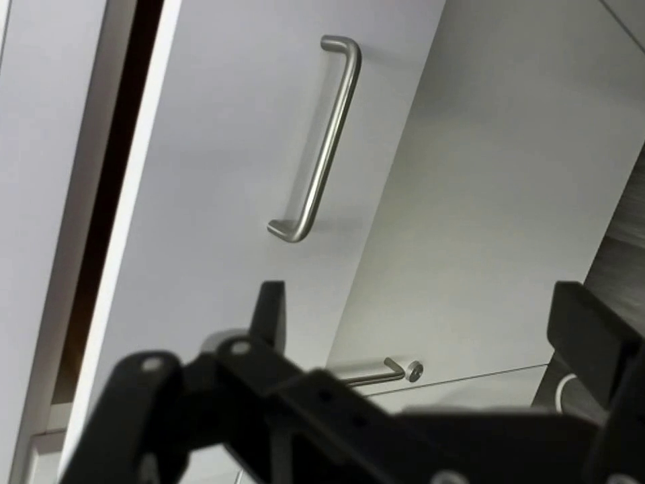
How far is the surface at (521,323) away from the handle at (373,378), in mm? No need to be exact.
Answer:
That's roughly 331 millimeters.
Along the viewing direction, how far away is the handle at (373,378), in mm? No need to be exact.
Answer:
I'd say 447 millimeters.
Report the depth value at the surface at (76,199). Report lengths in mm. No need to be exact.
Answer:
The depth is 266 millimeters.
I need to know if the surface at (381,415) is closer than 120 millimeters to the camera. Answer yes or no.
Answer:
yes
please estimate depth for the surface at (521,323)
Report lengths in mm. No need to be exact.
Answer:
684 millimeters or so.
